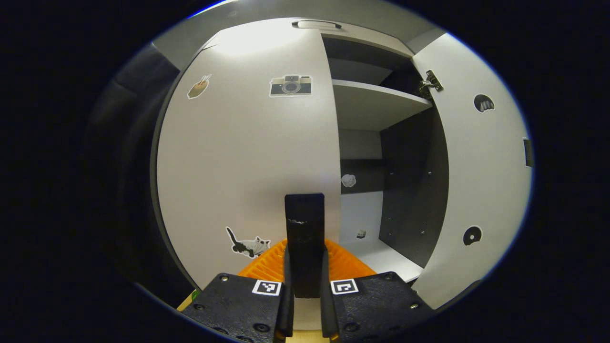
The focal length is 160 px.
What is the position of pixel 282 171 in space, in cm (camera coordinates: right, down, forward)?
(-2.0, -0.3, 14.3)

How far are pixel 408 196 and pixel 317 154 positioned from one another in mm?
315

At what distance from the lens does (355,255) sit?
377 millimetres

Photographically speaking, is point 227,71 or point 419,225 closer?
point 227,71

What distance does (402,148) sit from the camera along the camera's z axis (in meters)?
0.330

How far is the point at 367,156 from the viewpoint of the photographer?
1.431ft

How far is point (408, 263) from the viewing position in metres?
0.261

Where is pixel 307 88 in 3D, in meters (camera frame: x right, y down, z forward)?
(0.003, -0.108, 0.146)

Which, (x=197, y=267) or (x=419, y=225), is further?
(x=419, y=225)

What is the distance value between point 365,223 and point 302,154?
0.418 metres

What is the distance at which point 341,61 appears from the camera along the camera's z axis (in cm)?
27.0

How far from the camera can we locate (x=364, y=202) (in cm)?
43.8

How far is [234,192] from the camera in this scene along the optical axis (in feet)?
0.460

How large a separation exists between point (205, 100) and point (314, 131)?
0.469 ft

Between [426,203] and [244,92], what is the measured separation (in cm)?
39.6

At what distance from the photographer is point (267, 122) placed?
142 mm

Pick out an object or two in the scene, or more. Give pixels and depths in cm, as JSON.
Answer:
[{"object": "black upright handle", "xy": [305, 214], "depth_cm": 10.8}]

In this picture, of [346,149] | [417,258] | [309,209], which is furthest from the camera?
[346,149]
